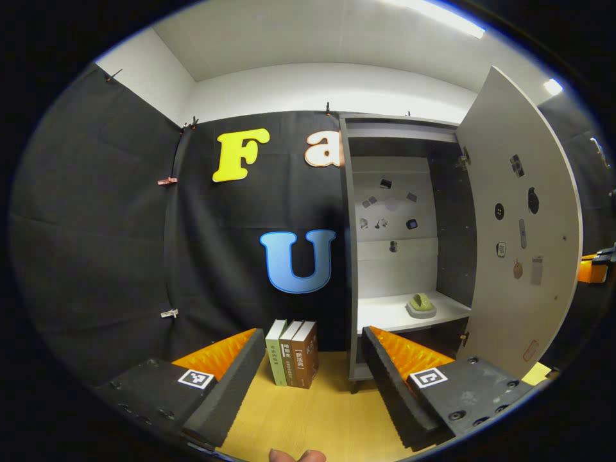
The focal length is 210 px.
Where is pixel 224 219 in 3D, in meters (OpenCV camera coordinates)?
(-0.393, -0.064, 0.907)

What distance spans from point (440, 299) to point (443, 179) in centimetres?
50.1

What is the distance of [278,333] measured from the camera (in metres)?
0.573

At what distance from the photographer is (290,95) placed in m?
0.989

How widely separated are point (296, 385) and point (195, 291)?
65.6 centimetres

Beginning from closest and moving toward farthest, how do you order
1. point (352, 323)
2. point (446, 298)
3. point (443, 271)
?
point (352, 323) → point (446, 298) → point (443, 271)

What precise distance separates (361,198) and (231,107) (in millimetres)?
1021

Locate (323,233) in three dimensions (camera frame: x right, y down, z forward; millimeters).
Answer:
(70, 15, 918)

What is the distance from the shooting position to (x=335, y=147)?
3.075 feet

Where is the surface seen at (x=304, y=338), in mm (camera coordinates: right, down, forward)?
(-12, 368, 542)

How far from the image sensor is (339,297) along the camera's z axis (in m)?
0.899

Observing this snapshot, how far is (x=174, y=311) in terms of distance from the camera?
0.754 m

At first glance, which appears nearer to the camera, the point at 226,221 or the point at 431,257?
the point at 431,257

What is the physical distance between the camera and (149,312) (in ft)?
2.003

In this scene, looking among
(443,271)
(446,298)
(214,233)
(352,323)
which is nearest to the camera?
(352,323)

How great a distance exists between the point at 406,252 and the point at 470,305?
35.4cm

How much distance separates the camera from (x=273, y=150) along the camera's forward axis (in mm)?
938

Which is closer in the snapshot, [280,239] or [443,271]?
[443,271]

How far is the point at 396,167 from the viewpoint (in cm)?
77.3

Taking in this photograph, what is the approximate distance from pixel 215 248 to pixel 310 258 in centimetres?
43.8

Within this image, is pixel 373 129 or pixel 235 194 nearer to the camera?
pixel 373 129

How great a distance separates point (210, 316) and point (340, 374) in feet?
2.198

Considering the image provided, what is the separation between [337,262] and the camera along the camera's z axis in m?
0.911
